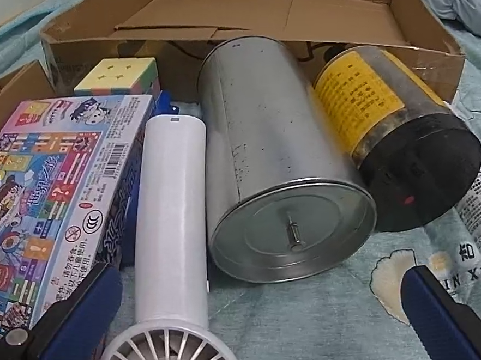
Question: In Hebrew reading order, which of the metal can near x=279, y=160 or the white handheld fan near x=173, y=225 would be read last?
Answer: the white handheld fan

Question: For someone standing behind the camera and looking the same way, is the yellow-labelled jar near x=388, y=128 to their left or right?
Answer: right

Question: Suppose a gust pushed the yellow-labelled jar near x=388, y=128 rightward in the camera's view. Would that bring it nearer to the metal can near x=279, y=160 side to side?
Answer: no

